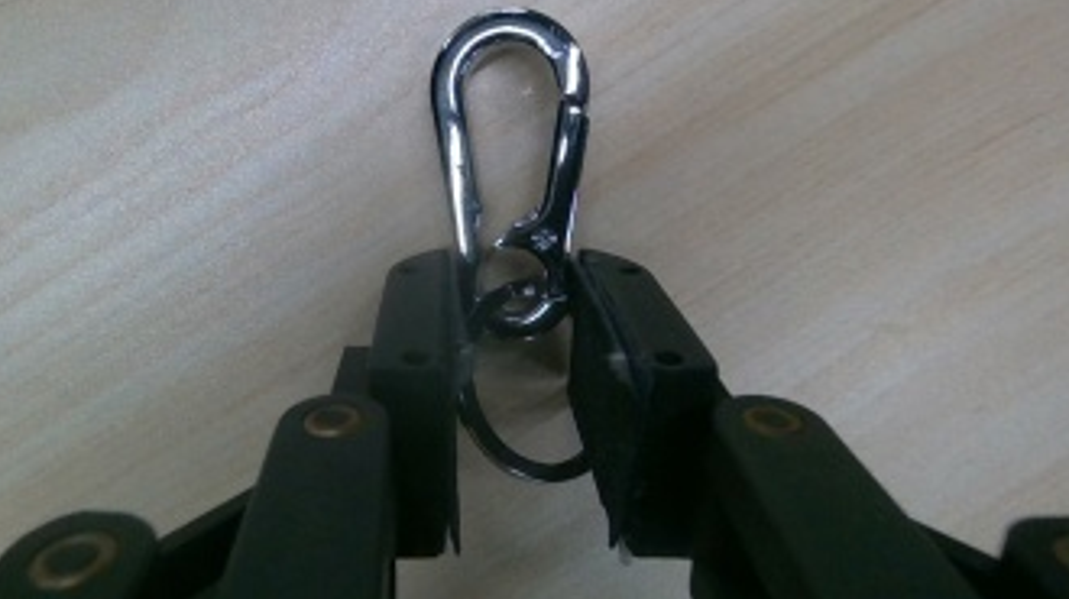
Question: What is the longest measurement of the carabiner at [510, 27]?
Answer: Roughly 4.8 cm

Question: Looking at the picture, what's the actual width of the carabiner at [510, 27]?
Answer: Roughly 2.0 cm

